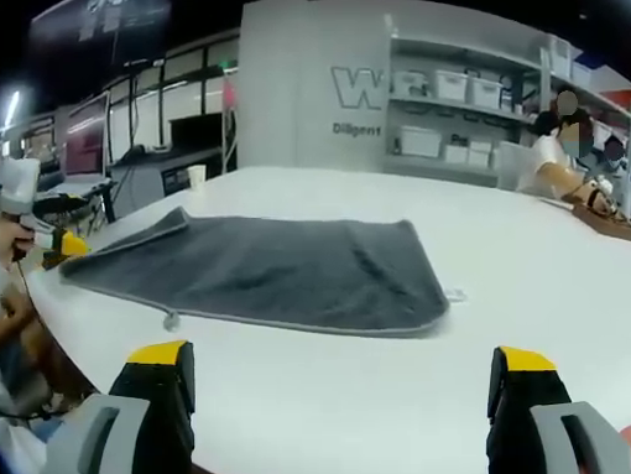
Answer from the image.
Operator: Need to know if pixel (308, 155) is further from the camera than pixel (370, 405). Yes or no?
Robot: Yes.
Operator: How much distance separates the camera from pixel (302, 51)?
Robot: 2.33 meters.
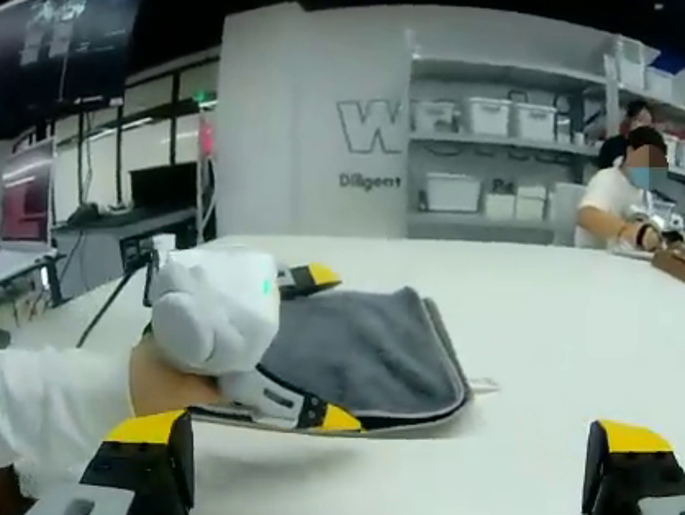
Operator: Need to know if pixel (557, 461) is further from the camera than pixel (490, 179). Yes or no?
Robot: No.
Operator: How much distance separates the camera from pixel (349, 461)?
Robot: 0.27 meters.
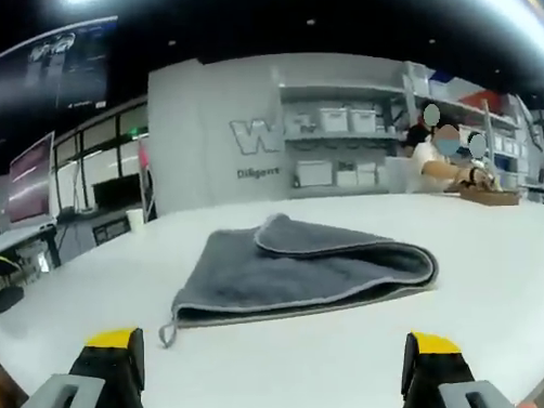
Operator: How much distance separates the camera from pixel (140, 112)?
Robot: 3.11 meters.
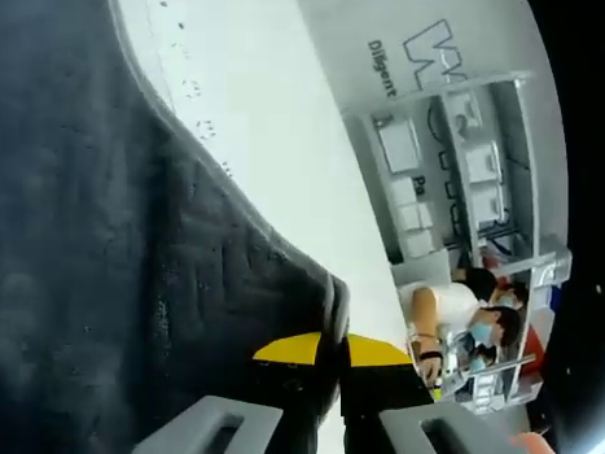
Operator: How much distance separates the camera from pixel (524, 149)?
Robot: 1.47 meters.
